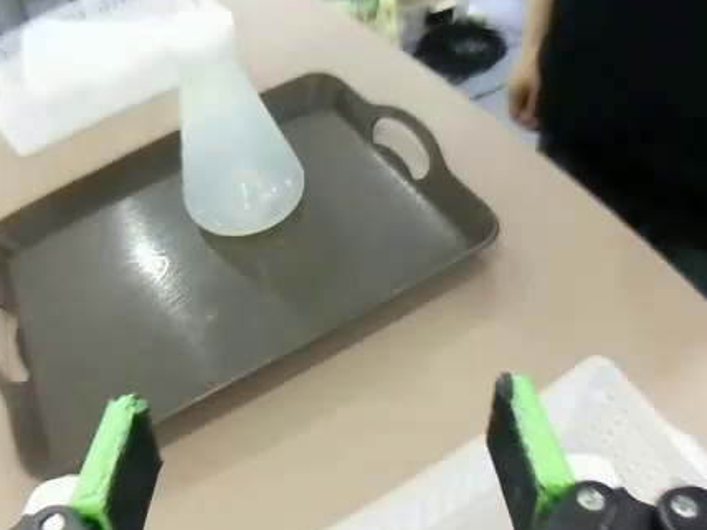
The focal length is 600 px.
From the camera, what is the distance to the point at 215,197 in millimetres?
454

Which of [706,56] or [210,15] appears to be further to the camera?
[706,56]

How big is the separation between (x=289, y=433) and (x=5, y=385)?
0.22 metres

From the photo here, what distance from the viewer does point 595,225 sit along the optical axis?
466mm

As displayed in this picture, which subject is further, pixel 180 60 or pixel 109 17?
pixel 109 17

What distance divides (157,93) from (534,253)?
0.46 meters

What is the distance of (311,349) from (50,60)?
0.48 meters

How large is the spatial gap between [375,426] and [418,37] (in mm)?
2099

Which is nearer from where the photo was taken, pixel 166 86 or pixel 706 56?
pixel 706 56

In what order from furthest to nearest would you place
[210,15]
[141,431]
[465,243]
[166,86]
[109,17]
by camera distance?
[109,17] → [166,86] → [465,243] → [210,15] → [141,431]

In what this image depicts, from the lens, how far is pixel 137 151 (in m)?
0.54

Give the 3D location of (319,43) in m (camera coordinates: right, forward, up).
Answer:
(-0.038, 0.681, 0.264)

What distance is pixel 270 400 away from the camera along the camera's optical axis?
15.58 inches

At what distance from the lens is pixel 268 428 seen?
0.38m

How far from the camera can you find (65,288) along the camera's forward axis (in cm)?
47.4

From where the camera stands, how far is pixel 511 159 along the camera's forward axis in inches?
20.65

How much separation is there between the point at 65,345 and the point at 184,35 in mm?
256

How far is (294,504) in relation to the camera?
348 mm

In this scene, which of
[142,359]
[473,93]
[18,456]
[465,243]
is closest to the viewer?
[18,456]

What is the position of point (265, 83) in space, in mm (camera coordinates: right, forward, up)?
(-96, 639, 202)

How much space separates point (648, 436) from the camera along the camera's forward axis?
0.29m

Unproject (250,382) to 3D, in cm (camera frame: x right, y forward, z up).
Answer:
(-7.1, 40.6, -8.1)

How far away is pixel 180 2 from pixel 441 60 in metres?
1.51
